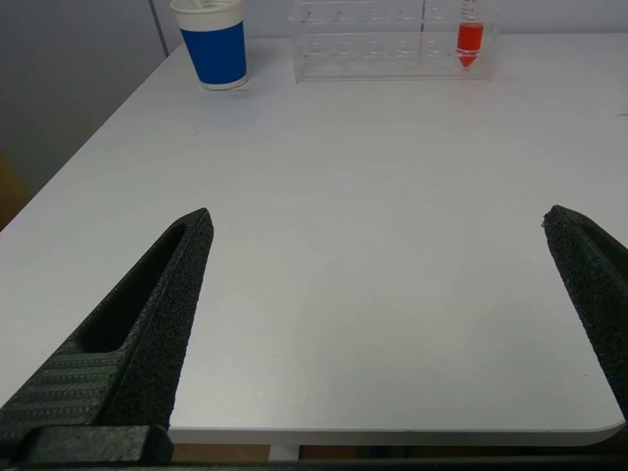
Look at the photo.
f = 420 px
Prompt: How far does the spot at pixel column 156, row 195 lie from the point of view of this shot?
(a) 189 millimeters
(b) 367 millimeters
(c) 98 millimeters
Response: b

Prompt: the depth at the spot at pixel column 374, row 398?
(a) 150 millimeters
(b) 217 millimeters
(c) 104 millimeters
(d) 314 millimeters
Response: b

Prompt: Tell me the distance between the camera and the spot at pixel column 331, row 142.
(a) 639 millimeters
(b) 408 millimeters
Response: b

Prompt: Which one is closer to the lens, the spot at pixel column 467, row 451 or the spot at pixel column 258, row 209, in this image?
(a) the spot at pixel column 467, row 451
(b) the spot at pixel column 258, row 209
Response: a

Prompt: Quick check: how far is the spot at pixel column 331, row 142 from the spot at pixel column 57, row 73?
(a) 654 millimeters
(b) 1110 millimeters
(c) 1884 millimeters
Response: a

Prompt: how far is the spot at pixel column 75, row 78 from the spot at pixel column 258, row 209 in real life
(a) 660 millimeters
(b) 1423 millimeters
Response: a

